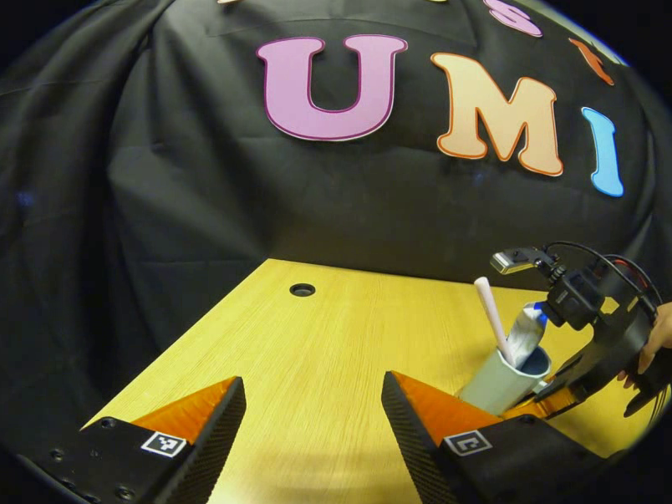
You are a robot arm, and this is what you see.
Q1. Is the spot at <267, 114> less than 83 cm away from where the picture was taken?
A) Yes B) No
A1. A

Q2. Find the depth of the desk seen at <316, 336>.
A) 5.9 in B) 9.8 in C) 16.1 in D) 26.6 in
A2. C

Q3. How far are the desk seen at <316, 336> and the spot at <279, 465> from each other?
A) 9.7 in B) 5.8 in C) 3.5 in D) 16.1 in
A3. A

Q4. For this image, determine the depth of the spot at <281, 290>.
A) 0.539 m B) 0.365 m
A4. A

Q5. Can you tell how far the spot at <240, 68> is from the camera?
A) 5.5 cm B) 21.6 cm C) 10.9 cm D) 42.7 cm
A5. D

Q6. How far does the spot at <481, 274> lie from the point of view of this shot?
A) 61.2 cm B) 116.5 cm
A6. A

